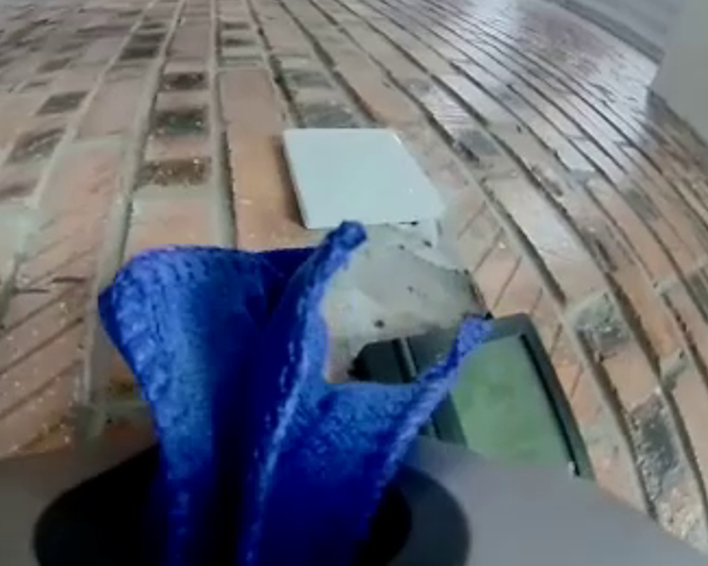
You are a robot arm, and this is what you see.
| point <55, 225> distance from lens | 139 mm |
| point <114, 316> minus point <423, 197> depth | -125 mm |
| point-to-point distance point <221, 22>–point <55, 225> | 415 mm |
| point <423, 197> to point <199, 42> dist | 352 mm |
